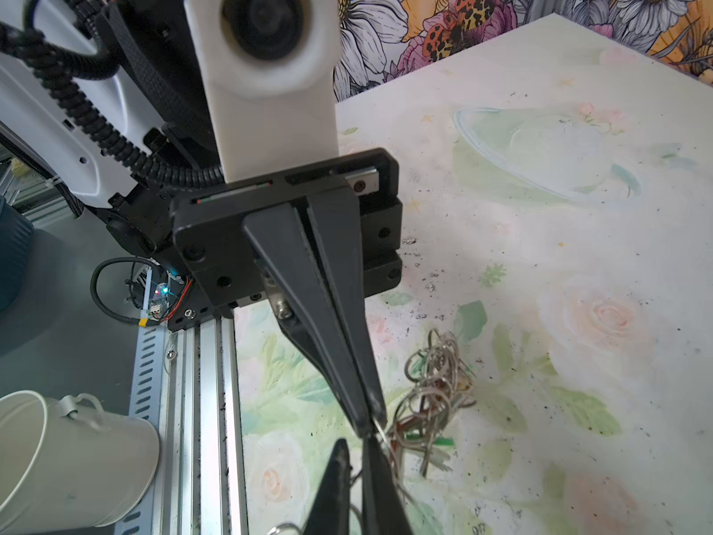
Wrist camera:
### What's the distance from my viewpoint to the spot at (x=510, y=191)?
15.6 inches

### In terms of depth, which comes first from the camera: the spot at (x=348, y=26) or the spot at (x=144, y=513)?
the spot at (x=144, y=513)

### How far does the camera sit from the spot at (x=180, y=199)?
4.9 inches

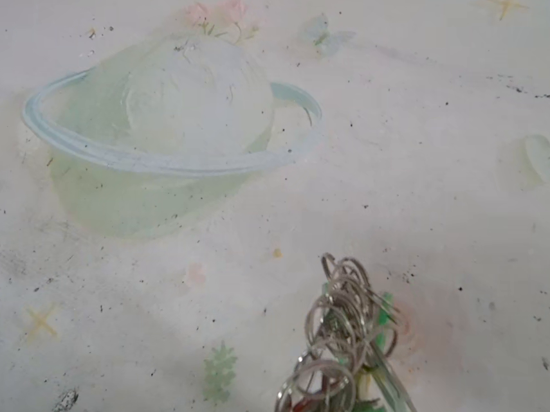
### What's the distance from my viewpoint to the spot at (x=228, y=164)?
13.4 inches

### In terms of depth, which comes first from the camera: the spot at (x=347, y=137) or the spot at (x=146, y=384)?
the spot at (x=146, y=384)

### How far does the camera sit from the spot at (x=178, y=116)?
14.6 inches

